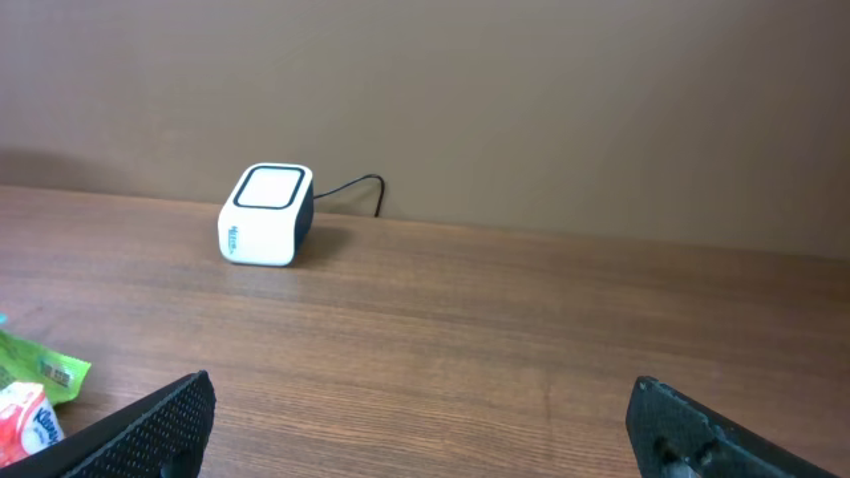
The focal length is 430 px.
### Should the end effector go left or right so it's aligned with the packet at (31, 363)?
left

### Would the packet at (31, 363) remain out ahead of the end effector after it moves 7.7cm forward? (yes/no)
yes

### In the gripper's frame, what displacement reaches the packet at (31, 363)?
left by 28.8cm / down by 14.3cm / forward by 17.3cm

